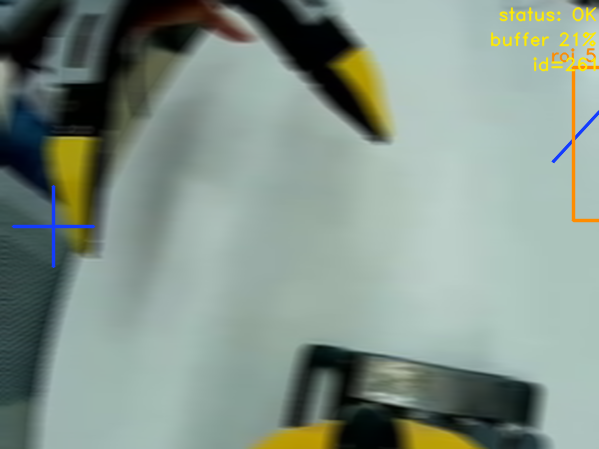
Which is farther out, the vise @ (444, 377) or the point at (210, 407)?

the point at (210, 407)

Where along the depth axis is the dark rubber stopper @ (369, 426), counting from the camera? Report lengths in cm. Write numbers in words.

ten centimetres

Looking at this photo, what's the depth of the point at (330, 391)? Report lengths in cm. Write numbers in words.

eighteen centimetres

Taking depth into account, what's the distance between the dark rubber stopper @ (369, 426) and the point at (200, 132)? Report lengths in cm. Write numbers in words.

twenty-three centimetres

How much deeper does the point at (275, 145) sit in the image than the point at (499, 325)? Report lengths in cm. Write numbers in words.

seven centimetres

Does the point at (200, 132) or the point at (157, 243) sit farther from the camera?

the point at (200, 132)

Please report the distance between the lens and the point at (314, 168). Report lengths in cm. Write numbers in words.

twenty-four centimetres

